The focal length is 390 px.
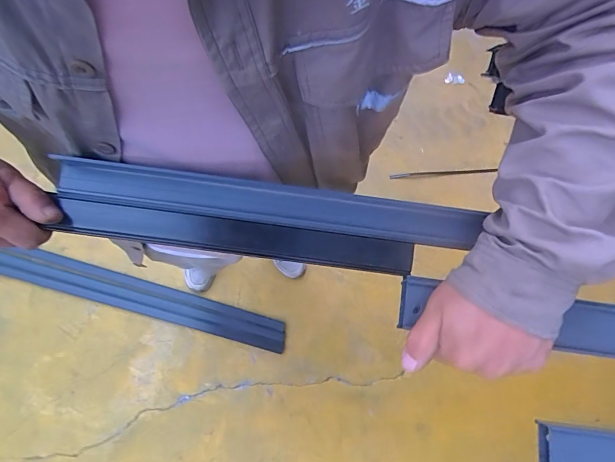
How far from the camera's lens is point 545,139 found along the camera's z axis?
28.5 cm

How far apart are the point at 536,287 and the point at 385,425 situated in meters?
1.225

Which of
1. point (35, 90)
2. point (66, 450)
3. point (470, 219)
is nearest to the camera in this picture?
point (35, 90)

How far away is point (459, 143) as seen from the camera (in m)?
1.626

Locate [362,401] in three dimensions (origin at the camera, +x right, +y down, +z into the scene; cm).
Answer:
(19.1, 59.0, 135.8)

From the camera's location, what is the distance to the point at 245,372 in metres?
1.343

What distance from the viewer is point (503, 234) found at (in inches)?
11.89

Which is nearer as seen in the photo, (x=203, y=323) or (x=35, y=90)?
(x=35, y=90)

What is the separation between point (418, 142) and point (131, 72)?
1.475 m

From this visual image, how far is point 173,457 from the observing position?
126.9 centimetres

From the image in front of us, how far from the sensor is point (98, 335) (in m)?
1.362

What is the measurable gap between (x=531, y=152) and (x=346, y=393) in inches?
48.75

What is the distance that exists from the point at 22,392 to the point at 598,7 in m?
1.660

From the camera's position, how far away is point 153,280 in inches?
55.23

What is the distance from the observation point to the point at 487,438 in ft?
4.317

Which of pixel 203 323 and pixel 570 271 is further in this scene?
pixel 203 323

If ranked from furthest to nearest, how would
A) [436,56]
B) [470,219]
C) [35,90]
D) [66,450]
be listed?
[66,450], [470,219], [436,56], [35,90]

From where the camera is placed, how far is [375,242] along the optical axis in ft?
1.201

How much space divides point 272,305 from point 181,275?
0.358 metres

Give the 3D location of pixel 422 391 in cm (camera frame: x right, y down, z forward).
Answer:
(40.5, 56.3, 137.4)

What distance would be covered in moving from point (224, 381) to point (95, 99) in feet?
4.014

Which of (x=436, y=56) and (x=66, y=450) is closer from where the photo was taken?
(x=436, y=56)

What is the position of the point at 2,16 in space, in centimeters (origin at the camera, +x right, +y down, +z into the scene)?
(-17.0, -11.9, 21.9)
